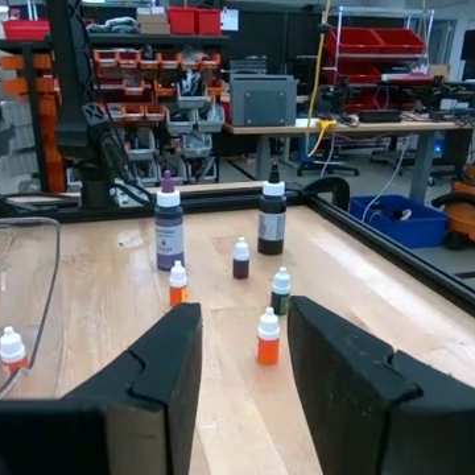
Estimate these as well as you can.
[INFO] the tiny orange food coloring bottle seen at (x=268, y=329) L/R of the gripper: right
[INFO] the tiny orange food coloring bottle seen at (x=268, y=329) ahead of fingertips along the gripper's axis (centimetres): 21
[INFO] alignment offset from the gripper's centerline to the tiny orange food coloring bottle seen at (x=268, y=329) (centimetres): right 4 / down 14
